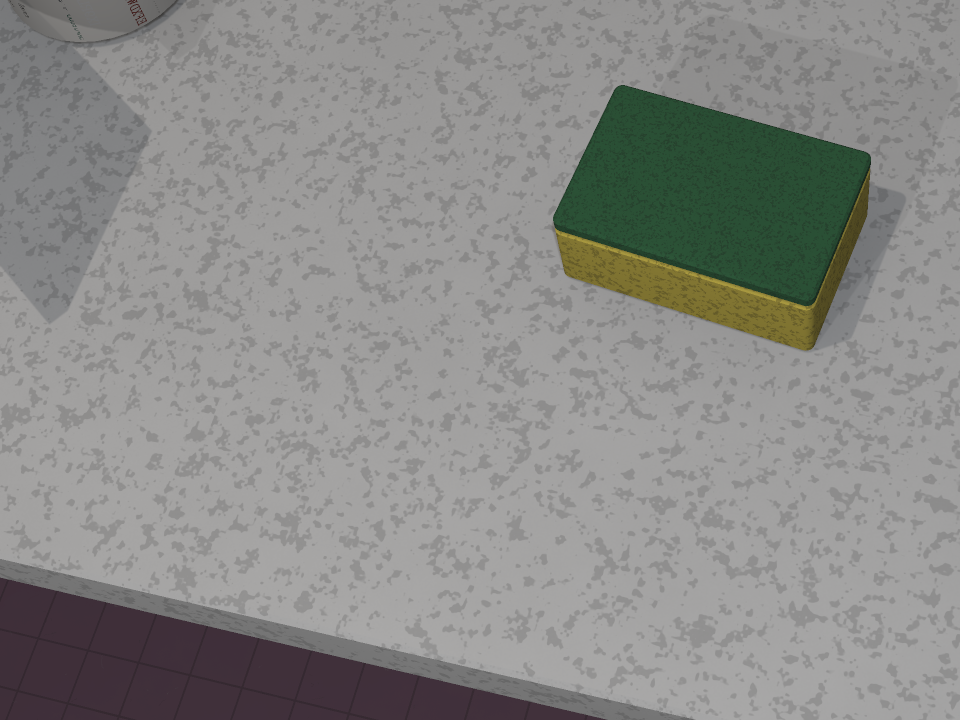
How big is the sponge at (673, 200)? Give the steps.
Real span ~ 10.3 cm
Endpoints: (576, 170), (850, 256)
Span in pixels = sqrt((850 - 576)**2 + (256 - 170)**2) = 287 px
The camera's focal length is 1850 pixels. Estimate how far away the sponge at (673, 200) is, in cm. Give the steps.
Distance = focal length * real span / span in pixels = 1850 * 10.3 / 287 = 66.4 cm
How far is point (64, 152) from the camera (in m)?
0.76
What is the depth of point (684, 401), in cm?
66.4
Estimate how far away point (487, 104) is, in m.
0.74
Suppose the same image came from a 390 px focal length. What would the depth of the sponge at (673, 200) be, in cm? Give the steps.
Distance = focal length * real span / span in pixels = 390 * 10.3 / 287 = 14.0 cm
